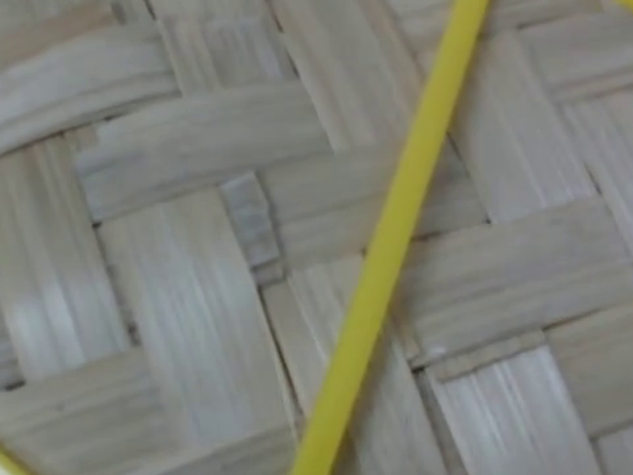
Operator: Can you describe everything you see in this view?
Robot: A close view of a surface woven from wide, flat, pale strips that cross over and under each other. A thin, smooth strand runs diagonally across it, and small bits of a similar color show at the lower left and upper right corners. The picture is a little blurry.
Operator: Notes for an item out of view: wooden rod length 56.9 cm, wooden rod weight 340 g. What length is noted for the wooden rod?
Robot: 56.9 cm
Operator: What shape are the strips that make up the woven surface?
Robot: Flat and wide, like ribbons
Operator: Checking: how far is the point seen at column 117, row 280 from my camera right now? A rough figure will do.
Robot: Roughly 12 cm.
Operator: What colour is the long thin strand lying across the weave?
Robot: Yellow
